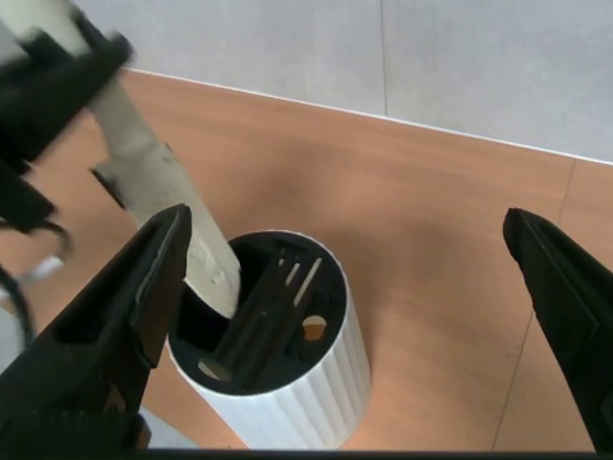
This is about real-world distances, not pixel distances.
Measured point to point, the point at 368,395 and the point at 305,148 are 0.455 m apart.
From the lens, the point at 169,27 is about 0.901 m away.
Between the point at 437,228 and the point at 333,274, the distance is 0.309 m.
